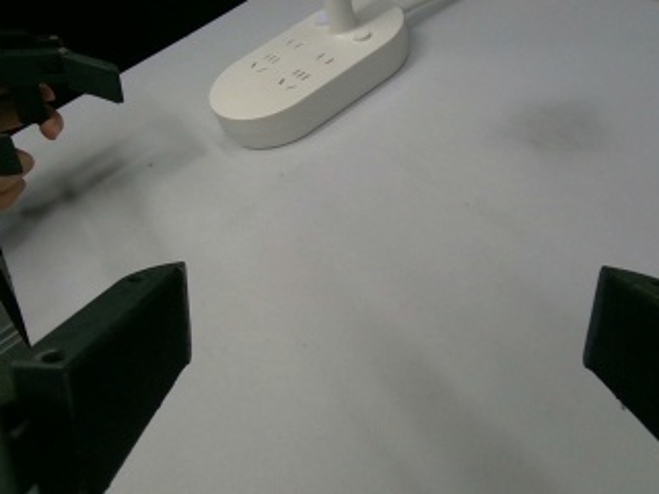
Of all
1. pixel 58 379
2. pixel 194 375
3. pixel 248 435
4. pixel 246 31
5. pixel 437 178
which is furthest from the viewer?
pixel 246 31

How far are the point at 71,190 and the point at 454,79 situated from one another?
1.096ft

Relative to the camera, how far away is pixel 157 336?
0.08 m

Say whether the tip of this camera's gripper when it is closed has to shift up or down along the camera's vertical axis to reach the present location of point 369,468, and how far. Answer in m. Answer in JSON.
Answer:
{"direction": "down", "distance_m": 0.091}

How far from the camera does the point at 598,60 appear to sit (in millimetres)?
311

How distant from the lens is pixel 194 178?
0.35 meters

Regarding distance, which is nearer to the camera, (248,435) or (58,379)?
(58,379)

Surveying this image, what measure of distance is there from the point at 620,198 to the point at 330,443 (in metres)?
0.20

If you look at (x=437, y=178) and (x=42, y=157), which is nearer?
(x=437, y=178)

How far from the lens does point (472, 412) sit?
0.647 feet

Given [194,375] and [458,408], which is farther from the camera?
[194,375]

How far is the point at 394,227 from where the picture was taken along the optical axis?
0.27 m

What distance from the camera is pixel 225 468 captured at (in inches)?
8.38

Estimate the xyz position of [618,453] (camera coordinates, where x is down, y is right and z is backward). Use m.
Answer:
(0.082, 0.115, -0.173)

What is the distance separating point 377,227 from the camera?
27.6 centimetres

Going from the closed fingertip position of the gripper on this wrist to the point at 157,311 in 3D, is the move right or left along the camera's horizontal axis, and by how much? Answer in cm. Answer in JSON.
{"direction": "left", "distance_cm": 4.4}

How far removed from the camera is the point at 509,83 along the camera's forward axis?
322 millimetres

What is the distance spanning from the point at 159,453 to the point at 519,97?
1.032 feet

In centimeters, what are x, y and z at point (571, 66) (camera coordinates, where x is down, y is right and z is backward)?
(-13.0, 17.4, -31.5)

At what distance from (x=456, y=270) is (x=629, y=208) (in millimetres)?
99

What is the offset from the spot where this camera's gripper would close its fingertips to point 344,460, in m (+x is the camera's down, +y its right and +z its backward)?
(0.089, -0.005, -0.089)

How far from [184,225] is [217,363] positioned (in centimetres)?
11.8

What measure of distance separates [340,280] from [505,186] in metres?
0.12

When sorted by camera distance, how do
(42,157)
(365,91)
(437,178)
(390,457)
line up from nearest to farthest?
(390,457)
(437,178)
(365,91)
(42,157)

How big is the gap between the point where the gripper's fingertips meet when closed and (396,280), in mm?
140

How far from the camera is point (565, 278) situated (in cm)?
22.2

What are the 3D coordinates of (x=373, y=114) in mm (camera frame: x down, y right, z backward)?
(-102, 34, -343)
